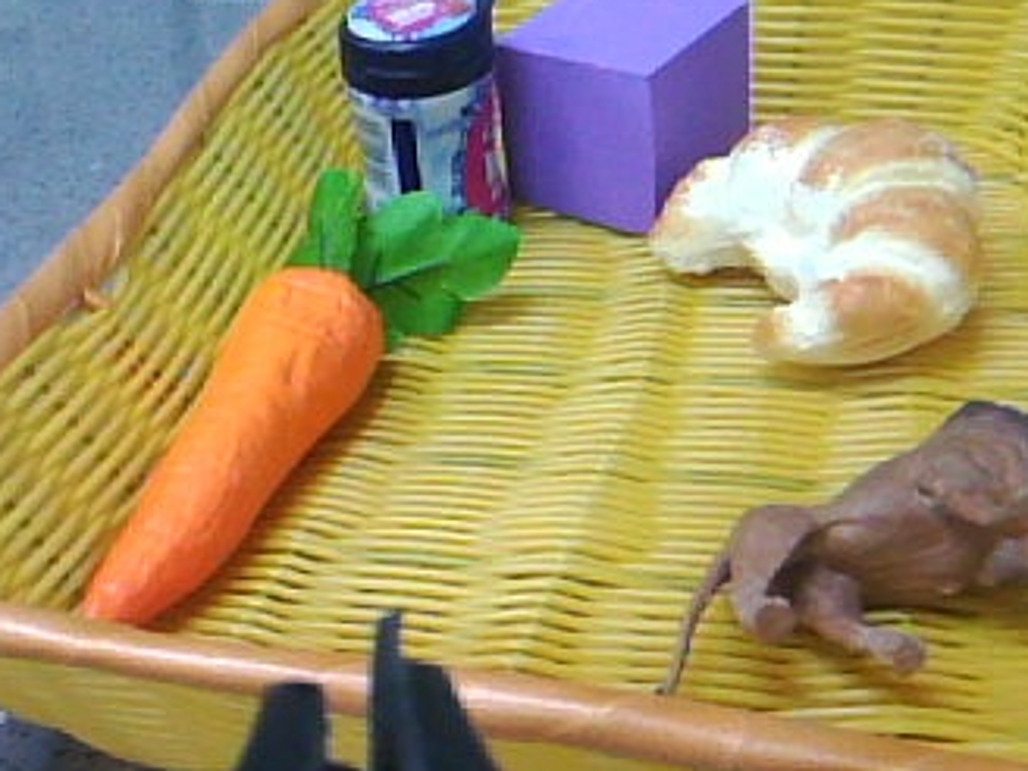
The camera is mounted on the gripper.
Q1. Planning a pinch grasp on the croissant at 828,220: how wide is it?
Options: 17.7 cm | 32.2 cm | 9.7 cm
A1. 9.7 cm

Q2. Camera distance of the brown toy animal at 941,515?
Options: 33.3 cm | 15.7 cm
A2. 33.3 cm

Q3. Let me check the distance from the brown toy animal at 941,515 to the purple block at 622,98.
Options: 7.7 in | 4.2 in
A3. 7.7 in

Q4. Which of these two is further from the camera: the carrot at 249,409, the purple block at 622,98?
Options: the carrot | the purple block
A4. the purple block

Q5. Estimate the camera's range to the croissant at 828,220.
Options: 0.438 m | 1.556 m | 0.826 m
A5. 0.438 m

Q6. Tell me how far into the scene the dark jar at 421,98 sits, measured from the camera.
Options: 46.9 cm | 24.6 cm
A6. 46.9 cm

